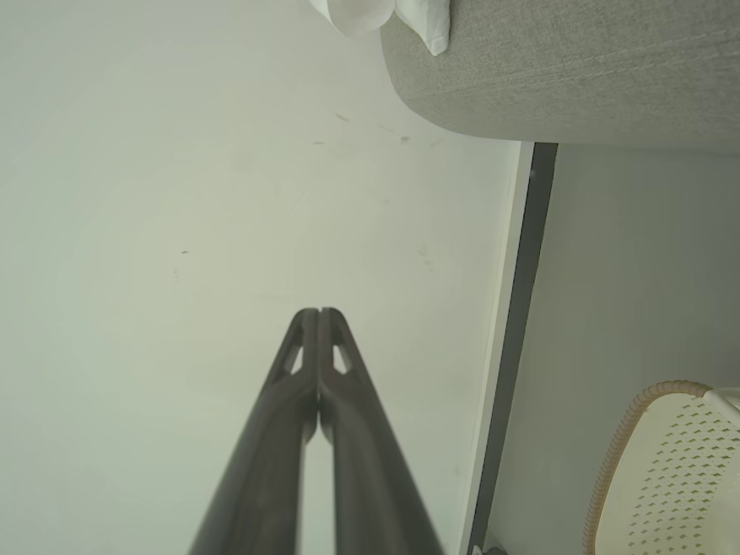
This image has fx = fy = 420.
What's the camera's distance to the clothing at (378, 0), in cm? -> around 27.0cm
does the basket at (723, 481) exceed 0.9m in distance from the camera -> no
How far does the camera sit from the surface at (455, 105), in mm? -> around 338mm
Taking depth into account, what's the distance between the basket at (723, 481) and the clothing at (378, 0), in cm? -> around 58.0cm
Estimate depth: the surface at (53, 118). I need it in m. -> around 0.523m
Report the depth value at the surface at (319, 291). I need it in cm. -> around 68.8cm
